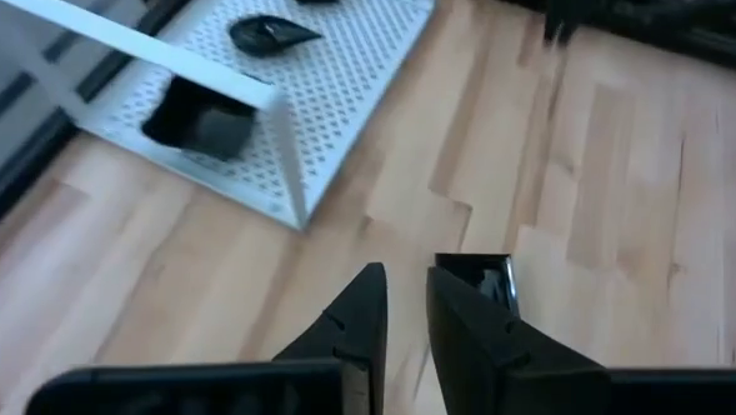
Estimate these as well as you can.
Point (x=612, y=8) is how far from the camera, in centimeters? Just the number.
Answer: 45.1
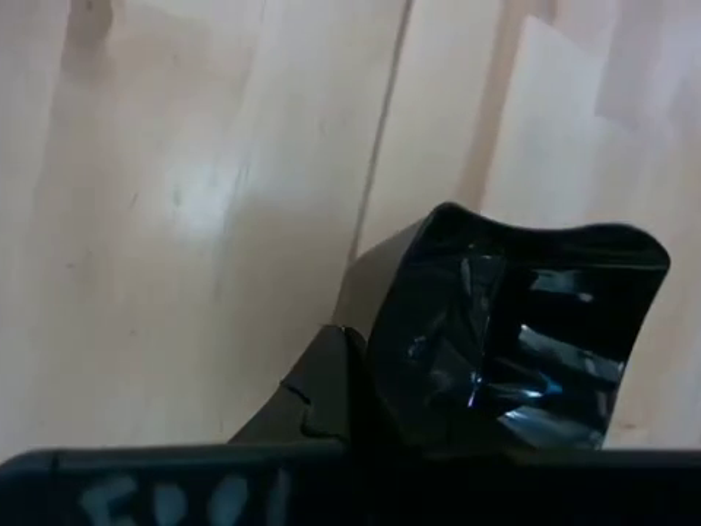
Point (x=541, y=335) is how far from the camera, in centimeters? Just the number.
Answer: 13.2
